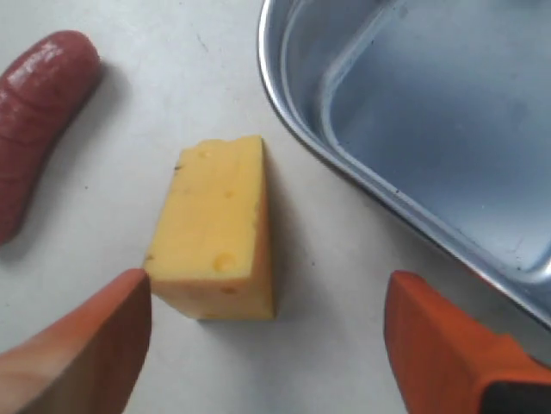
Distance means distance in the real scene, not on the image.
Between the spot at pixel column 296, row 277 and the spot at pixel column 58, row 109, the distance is 11.7 centimeters.
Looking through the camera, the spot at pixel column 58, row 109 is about 17.2 centimeters away.
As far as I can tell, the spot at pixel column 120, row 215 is 17.7 centimeters from the camera.
